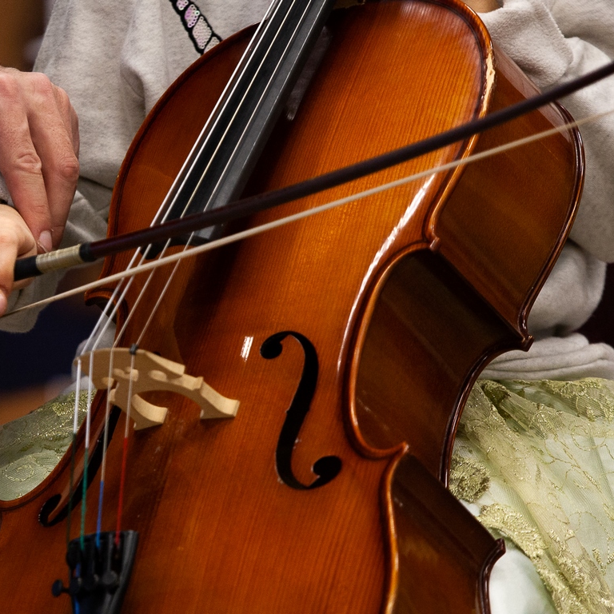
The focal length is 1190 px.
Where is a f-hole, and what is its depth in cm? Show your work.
Position in the image: (300, 413)
Edges: (289, 330), (307, 488)
Apparent size = sqrt((307 - 289)^2 + (488 - 330)^2) = 159 px
Actual size ≈ 9.5 cm
Depth = focal length * actual size / apparent size = 1190 * 9.5 / 159 = 71.1 cm
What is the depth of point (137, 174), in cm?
94.6
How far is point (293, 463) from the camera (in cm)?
68.5
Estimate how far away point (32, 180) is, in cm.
91.7
